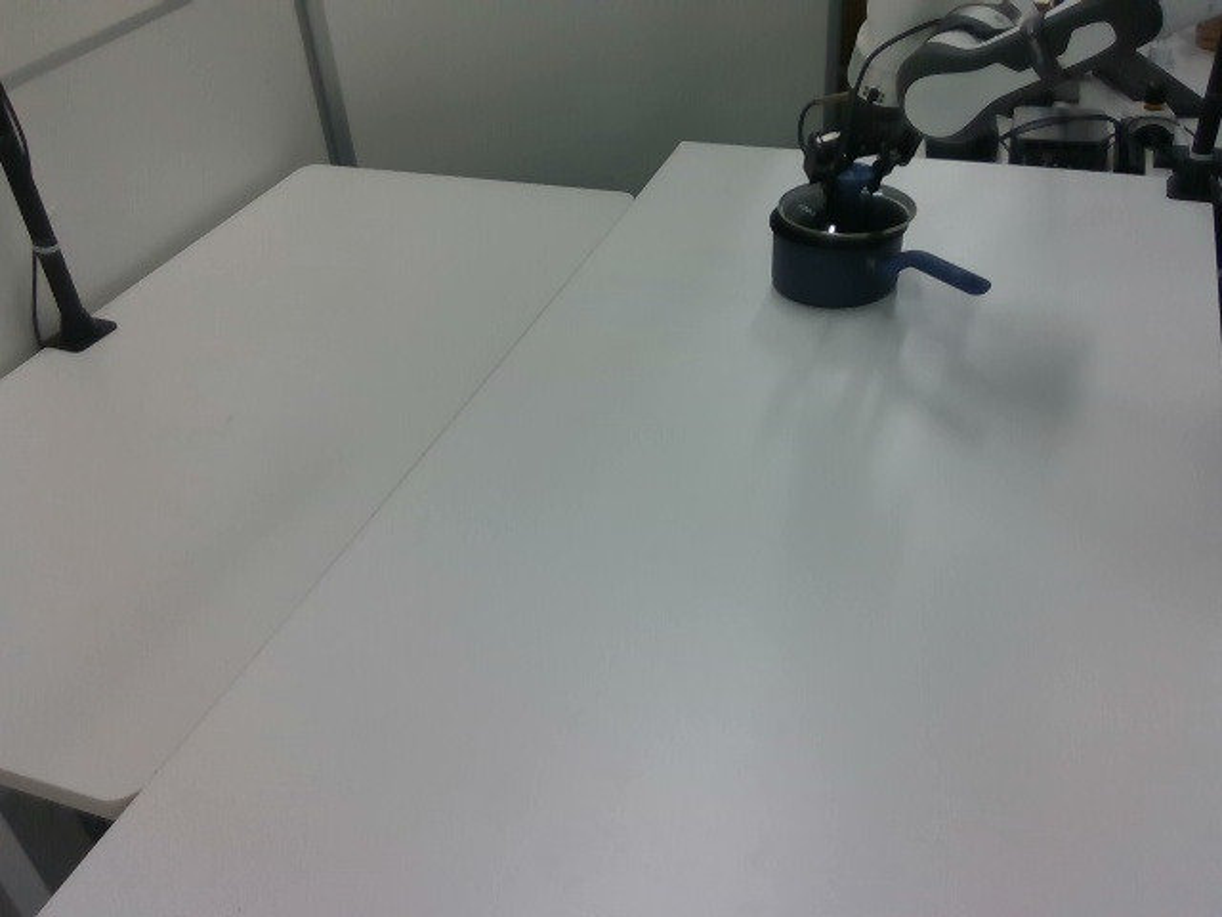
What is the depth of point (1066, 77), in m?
1.06
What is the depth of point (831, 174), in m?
1.40
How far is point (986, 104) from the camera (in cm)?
111.1
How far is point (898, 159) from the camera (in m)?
1.42
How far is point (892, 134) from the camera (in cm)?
133.0
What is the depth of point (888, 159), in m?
1.40
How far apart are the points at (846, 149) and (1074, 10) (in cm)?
37.4
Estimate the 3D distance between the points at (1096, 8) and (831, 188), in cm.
45.0
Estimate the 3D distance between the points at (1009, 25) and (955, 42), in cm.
6.7
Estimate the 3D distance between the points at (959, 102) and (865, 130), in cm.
21.3
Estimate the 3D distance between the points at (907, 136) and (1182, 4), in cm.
41.8
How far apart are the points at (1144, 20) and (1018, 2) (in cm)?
18.8
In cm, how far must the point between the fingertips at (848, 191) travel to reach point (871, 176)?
3.3
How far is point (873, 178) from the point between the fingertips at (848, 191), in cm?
3.4
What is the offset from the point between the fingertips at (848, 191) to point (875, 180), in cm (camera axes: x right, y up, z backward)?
3.1, 1.2, 1.2
